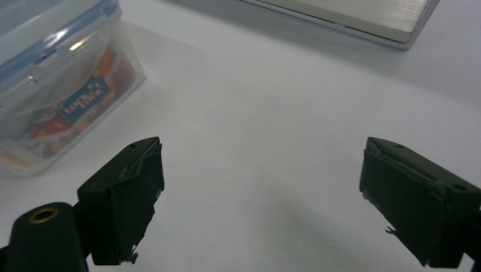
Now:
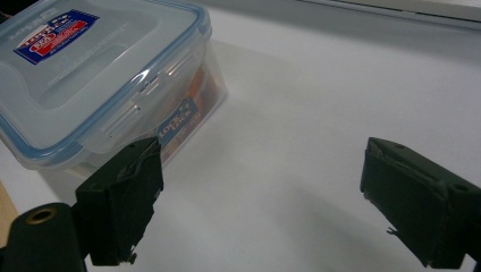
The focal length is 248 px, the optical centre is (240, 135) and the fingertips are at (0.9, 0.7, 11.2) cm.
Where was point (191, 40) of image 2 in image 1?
[94, 19]
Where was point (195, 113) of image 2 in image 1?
[108, 93]
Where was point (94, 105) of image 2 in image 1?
out of view
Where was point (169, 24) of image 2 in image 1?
[72, 3]
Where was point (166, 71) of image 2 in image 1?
[66, 47]
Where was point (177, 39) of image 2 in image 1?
[80, 16]
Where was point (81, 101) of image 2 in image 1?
out of view
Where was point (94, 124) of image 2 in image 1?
out of view
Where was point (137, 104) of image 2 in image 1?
[33, 76]
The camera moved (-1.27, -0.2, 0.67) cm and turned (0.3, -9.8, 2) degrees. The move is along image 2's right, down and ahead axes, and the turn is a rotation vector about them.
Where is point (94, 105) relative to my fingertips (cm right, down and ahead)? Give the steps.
Same point in image 1: out of view, so can't triangulate
Depth ≈ 12.1 cm
Right of the camera = (x - centre x) × depth / focal length = (94 - 240) × 12.1 / 248 = -7.1 cm
Down from the camera = (y - centre y) × depth / focal length = (105 - 135) × 12.1 / 248 = -1.5 cm
Offset = (right, down, depth) - fingertips = (-7.1, -1.5, 12.1) - (0.9, 0.7, 11.2) = (-8.0, -2.2, 0.9) cm
If I closed now, would that point be between the fingertips? no
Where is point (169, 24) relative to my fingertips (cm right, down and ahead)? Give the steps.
Same point in image 1: (72, 3)
Lens distortion: too large to triangulate
Depth ≈ 14.5 cm
Right of the camera = (x - centre x) × depth / focal length = (169 - 240) × 14.5 / 248 = -4.2 cm
Down from the camera = (y - centre y) × depth / focal length = (24 - 135) × 14.5 / 248 = -6.5 cm
Offset = (right, down, depth) - fingertips = (-4.2, -6.5, 14.5) - (0.9, 0.7, 11.2) = (-5.1, -7.2, 3.3) cm
If I closed now, would that point be between the fingertips? no
